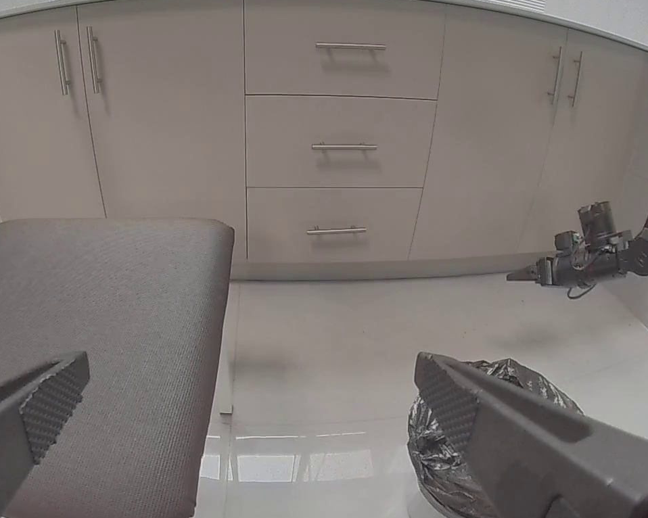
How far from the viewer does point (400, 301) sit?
1.043 meters

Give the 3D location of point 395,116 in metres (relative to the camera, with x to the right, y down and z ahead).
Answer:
(0.174, -0.319, 0.769)

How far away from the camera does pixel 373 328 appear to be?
946 millimetres

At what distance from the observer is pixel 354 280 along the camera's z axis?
1.106 metres

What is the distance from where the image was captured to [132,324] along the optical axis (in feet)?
0.918

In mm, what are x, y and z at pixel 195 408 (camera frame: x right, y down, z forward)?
(-88, 112, 240)

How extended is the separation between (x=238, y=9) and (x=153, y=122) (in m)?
0.313

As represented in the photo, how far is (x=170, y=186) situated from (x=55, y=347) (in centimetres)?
60.7

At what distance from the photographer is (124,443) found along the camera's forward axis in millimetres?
197

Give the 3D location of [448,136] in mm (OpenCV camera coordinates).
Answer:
(315, -285, 822)

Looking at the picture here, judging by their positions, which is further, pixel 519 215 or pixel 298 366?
pixel 519 215

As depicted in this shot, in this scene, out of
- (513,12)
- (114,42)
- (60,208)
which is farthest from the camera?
(60,208)

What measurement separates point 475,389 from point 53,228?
0.495 m

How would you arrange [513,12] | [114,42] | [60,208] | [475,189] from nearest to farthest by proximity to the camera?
[114,42]
[513,12]
[60,208]
[475,189]

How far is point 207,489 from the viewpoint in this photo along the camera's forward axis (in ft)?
1.833

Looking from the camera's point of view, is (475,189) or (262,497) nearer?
(262,497)

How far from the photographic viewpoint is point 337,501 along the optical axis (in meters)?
0.581

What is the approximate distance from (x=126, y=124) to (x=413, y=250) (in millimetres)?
823

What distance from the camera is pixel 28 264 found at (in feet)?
1.032

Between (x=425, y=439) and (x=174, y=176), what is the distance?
718mm

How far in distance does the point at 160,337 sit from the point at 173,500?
0.442ft

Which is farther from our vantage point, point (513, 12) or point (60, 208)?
point (60, 208)

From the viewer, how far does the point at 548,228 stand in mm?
1056
